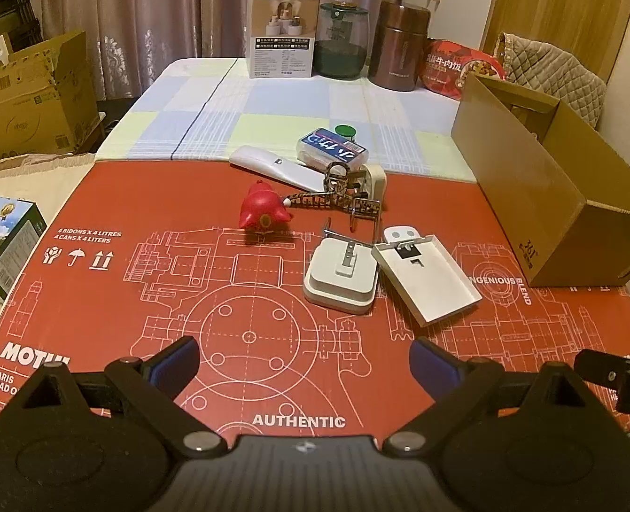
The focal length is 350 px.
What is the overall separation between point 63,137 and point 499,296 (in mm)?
1293

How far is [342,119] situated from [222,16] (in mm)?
1154

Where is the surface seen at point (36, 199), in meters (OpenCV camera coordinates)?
(-0.784, -0.160, 0.752)

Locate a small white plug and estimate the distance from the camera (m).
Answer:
(373, 179), 0.381 m

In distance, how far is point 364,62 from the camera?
0.746 m

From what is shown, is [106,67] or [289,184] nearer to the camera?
[289,184]

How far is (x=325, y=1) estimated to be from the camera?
1244 mm

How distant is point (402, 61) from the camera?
2.096 ft

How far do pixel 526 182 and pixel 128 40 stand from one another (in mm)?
1778

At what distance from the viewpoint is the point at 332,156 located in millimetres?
431

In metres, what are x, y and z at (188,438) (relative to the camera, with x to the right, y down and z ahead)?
(-0.025, 0.036, 0.060)

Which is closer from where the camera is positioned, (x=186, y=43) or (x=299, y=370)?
(x=299, y=370)

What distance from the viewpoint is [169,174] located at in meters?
0.427

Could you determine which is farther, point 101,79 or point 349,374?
point 101,79

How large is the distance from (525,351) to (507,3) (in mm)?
823

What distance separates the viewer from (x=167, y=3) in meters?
1.192

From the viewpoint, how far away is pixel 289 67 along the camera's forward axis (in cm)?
65.3

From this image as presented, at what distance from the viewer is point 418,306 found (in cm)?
28.3
